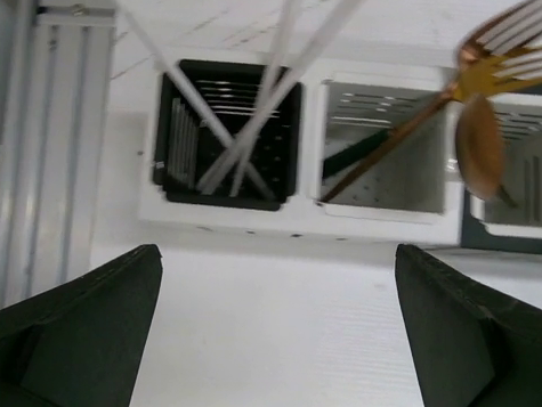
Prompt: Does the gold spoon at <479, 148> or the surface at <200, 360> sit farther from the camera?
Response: surface at <200, 360>

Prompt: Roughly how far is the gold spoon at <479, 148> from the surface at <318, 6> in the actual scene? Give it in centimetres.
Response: 27.6

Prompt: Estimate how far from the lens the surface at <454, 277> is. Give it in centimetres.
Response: 10.5

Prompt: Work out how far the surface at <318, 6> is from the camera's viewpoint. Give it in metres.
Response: 0.408

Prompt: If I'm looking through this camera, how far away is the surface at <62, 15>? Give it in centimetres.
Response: 43.1

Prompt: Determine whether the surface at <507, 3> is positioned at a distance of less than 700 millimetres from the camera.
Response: yes

